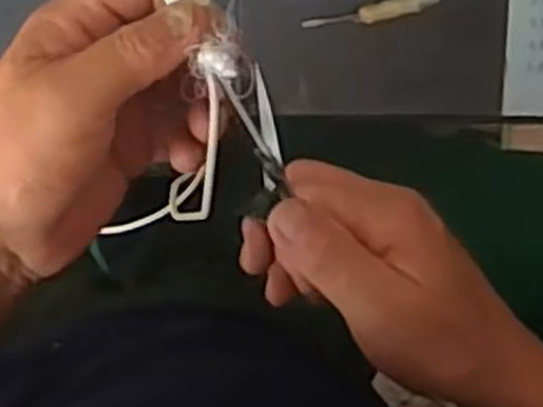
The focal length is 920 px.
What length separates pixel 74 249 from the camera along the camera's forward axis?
1.209 ft

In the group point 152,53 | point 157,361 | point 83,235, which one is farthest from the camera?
point 157,361

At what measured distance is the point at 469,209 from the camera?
159.6cm

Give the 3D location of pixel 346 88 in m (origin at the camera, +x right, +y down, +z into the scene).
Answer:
(0.054, -0.082, 0.656)

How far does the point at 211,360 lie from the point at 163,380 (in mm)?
28

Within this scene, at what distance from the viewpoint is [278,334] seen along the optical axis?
1.524ft

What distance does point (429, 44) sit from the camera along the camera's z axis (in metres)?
0.657

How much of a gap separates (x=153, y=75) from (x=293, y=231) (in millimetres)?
92

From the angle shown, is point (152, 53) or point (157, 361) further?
point (157, 361)

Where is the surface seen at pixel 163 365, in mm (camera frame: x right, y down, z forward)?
(-50, 74, 430)

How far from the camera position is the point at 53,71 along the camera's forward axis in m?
0.321

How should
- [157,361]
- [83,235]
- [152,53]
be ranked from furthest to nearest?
[157,361] → [83,235] → [152,53]

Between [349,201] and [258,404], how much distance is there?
98 millimetres

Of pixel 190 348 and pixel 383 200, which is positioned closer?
pixel 383 200

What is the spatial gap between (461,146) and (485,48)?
928mm

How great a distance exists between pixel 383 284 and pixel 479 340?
4.8 cm

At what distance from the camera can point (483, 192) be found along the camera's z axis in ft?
5.242

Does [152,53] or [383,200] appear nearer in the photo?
[152,53]

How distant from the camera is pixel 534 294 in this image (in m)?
1.629

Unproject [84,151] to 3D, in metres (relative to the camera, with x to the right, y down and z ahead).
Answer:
(-0.067, -0.019, 0.323)

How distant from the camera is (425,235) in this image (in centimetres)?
39.2

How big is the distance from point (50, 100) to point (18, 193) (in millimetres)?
35

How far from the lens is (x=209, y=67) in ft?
1.089
